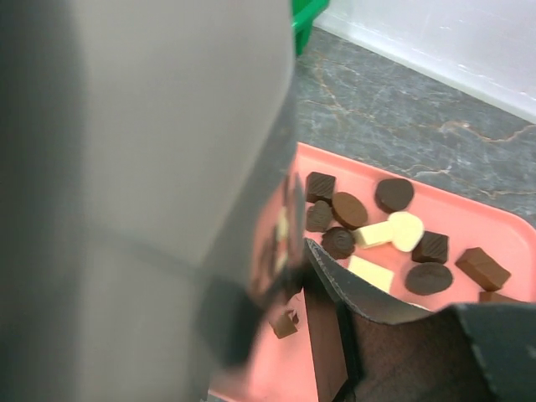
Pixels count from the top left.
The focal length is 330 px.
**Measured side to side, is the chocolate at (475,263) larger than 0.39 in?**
yes

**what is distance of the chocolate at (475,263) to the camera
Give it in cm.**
26.9 cm

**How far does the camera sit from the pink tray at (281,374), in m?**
0.243 m

